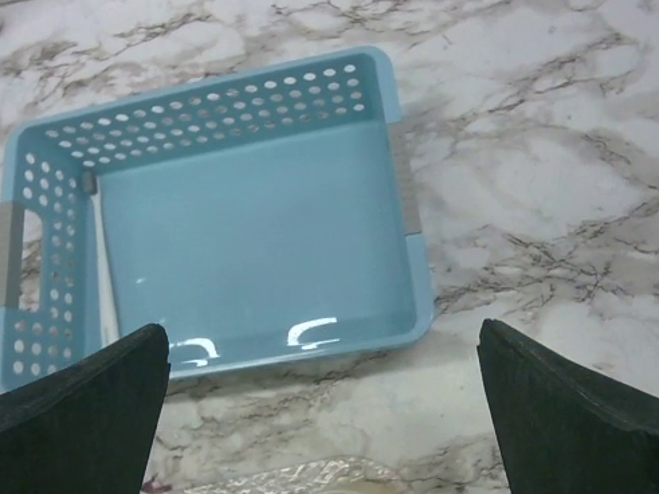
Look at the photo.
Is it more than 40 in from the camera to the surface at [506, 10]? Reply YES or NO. NO.
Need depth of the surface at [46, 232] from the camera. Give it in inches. Approximately 16.4 in.
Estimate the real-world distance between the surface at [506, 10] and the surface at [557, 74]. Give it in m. ~0.078 m
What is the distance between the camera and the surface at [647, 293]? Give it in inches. Approximately 14.3 in.
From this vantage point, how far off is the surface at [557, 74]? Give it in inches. The camera is 16.9 in from the surface at [557, 74].
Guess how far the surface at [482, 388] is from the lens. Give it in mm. The depth is 365 mm.
